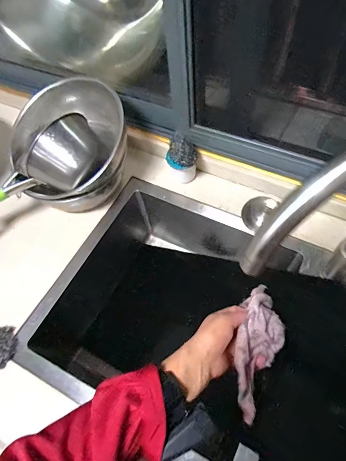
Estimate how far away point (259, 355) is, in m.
0.411
